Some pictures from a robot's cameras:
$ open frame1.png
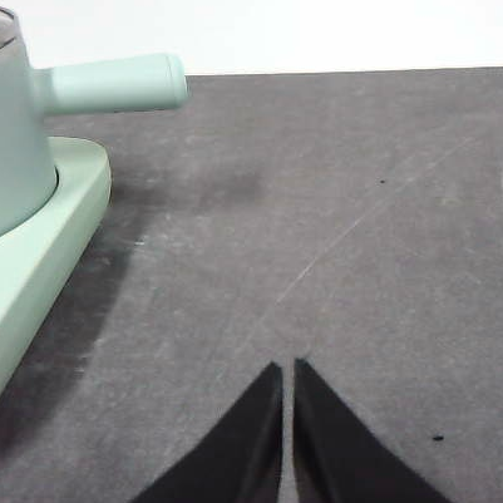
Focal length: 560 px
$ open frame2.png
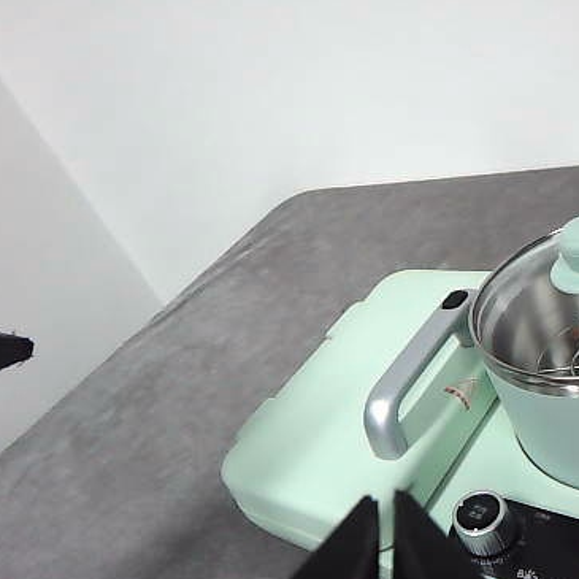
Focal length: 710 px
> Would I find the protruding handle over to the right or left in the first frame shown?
left
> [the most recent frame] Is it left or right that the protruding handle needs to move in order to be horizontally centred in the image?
left
